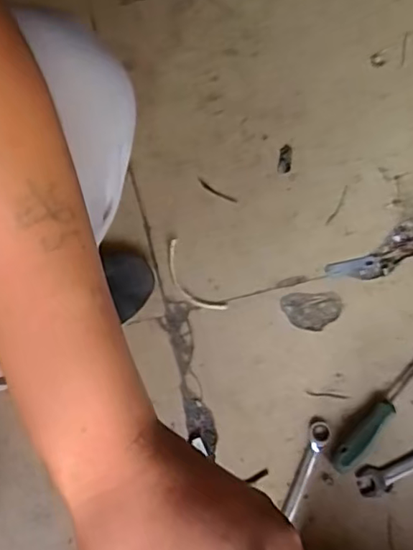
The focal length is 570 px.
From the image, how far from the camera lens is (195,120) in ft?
2.45

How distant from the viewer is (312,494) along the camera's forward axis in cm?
65.5

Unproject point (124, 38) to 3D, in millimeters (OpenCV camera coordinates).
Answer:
(-114, -320, 760)

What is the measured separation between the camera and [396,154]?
0.76m

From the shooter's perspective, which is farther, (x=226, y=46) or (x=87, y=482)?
(x=226, y=46)

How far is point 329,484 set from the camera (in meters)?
0.66

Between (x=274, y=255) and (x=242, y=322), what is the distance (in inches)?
3.61

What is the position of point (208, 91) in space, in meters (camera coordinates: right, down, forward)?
(-0.001, -0.243, 0.757)

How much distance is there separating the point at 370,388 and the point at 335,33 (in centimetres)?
46.4

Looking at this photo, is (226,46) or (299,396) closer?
(299,396)

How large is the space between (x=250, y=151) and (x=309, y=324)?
23.3cm

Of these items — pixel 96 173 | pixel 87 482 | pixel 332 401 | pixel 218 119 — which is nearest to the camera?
pixel 87 482

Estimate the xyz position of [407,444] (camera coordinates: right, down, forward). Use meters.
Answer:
(0.222, 0.191, 0.670)

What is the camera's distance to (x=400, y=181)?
2.459ft

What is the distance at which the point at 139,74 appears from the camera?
2.449ft

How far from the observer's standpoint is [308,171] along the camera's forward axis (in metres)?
0.74

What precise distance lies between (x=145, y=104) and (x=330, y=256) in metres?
0.31

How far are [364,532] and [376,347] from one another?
205mm

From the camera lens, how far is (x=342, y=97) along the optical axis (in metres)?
0.77

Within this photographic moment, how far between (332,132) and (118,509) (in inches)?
25.49

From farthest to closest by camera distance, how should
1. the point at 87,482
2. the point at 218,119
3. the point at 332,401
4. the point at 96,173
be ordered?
the point at 218,119 > the point at 332,401 > the point at 96,173 > the point at 87,482

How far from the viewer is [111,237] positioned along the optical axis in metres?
0.71

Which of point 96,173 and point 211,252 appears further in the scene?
point 211,252
